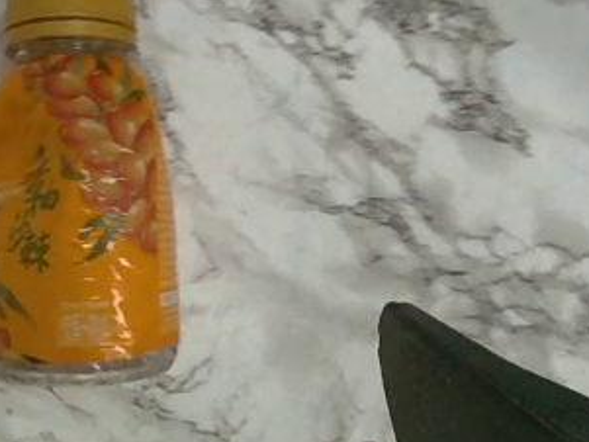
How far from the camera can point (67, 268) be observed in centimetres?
19.9

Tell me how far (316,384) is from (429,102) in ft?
0.45

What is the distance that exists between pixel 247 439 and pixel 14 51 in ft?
0.58

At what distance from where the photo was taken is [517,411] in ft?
0.31

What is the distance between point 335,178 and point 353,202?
0.047ft

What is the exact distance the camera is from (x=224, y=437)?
303 millimetres

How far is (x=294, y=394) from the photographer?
12.72 inches

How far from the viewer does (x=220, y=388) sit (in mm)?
300

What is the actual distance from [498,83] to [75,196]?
254 millimetres

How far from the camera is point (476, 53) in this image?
0.38 meters

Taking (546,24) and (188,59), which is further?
(546,24)

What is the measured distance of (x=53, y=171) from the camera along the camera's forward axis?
0.20 meters

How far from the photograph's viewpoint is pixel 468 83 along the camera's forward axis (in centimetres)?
37.8

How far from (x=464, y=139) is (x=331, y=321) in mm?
113

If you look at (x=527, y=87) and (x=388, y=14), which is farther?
(x=527, y=87)

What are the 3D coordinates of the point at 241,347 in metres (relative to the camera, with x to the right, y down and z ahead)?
(-0.022, 0.050, 0.305)

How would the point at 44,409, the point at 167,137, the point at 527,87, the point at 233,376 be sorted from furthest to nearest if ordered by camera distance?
the point at 527,87, the point at 233,376, the point at 167,137, the point at 44,409

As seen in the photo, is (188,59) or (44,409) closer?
(44,409)

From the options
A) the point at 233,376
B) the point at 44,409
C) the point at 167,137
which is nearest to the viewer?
the point at 44,409

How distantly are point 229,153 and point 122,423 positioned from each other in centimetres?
11.0

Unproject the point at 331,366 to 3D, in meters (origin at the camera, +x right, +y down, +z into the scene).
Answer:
(0.015, 0.063, 0.335)

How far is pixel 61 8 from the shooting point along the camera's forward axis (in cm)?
21.2

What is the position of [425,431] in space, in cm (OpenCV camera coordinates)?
(2.0, 3.3, 12.6)
